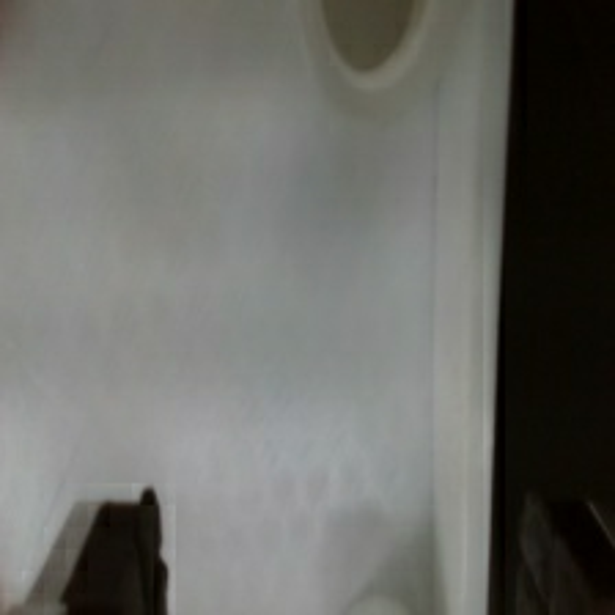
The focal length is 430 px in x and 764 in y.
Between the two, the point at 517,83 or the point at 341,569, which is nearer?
the point at 517,83

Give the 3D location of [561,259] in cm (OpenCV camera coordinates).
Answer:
(7.1, -0.7, 12.3)

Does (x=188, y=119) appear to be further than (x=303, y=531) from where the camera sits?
No

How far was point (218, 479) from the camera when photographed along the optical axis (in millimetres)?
127

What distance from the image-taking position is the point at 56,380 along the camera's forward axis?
0.119 m

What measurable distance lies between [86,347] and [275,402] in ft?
0.170

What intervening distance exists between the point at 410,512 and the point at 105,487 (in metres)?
0.090

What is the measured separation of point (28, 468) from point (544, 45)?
154mm

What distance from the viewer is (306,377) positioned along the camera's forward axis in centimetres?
12.3

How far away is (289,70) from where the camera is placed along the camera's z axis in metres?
0.110

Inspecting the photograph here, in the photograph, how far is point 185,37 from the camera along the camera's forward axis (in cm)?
10.7

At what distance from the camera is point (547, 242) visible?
4.80 inches

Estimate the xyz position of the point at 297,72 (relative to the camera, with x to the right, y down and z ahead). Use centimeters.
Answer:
(-0.4, -3.3, 11.0)

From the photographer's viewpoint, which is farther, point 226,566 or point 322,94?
point 226,566

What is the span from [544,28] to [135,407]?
0.404 feet

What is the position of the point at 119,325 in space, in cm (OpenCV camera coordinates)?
(-5.2, 0.3, 11.8)

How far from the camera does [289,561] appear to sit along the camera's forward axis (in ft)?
0.435

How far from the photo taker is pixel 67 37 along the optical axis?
105mm

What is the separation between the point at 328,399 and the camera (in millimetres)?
125

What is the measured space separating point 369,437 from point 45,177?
95 millimetres
